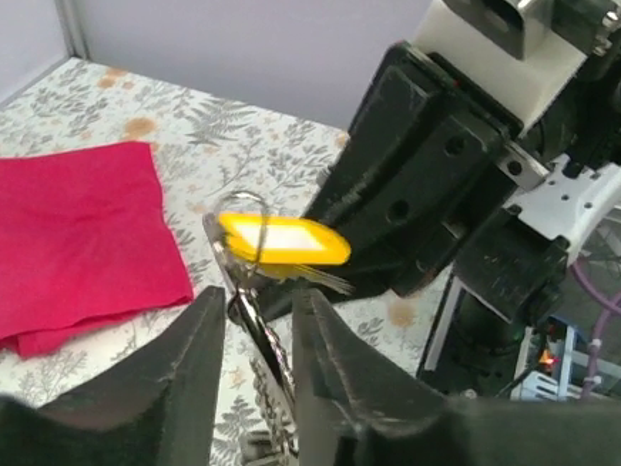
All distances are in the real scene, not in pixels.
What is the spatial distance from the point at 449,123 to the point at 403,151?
22mm

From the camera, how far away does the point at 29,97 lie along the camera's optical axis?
840 mm

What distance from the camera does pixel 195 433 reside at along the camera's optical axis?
0.095m

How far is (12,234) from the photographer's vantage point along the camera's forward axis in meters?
0.617

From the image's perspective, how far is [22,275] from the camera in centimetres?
57.3

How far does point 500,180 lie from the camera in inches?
9.02

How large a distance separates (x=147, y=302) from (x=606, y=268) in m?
0.523

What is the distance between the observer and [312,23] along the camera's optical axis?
77.5 centimetres

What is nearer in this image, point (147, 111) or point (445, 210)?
point (445, 210)

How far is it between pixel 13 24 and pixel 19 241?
42.2cm

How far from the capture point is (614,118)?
0.304m

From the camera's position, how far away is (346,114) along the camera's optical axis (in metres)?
0.855

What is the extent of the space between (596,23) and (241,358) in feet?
1.451

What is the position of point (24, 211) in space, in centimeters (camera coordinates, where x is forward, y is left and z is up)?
(64.0, 34.4, 2.6)

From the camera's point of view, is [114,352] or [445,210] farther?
[114,352]

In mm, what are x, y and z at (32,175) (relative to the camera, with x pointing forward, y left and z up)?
(682, 357, 73)

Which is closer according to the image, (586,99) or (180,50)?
(586,99)
